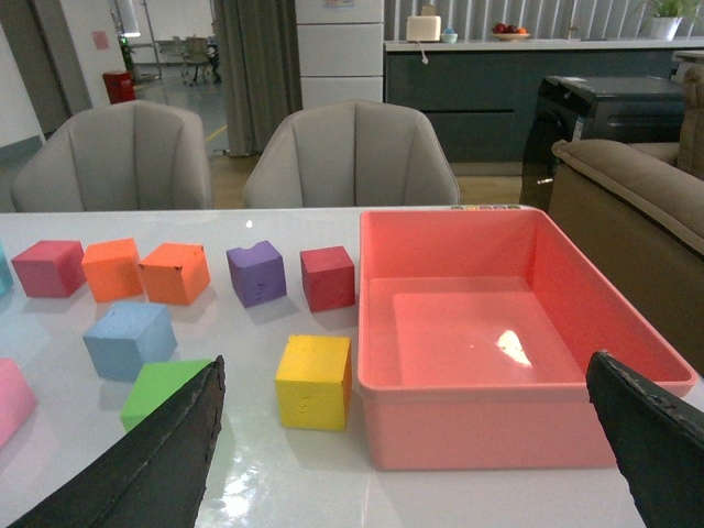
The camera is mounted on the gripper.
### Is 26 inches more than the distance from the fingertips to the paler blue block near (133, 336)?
Yes

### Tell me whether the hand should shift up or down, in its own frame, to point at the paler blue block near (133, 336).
Down

